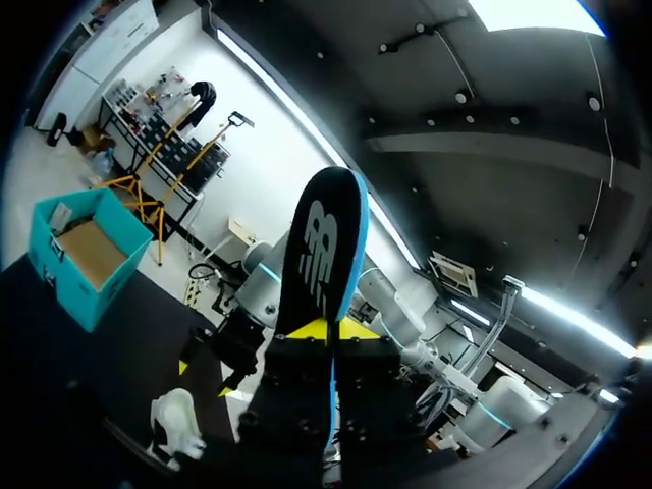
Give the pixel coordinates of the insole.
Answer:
[323,256]

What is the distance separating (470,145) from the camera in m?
1.80

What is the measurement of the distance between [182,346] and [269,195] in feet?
9.81

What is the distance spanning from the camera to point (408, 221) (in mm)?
4304

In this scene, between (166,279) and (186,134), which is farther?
(186,134)

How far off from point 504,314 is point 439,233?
456.7 centimetres

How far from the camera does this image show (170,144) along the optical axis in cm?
202.2

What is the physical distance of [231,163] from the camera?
9.315ft

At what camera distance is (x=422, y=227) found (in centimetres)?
454.7

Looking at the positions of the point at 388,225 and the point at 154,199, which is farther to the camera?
the point at 388,225

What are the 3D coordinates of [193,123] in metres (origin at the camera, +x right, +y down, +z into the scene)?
(-1.719, -1.448, 1.982)

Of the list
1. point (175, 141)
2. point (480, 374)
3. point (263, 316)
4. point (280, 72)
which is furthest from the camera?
point (480, 374)

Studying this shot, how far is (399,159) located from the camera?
12.328ft

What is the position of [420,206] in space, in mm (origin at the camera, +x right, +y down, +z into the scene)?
(1933, -723, 4325)

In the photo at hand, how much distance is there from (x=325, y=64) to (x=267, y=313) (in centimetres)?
382.6

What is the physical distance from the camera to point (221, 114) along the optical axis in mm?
2533

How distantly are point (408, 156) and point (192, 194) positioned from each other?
137.87 inches

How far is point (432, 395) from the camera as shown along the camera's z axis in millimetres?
618
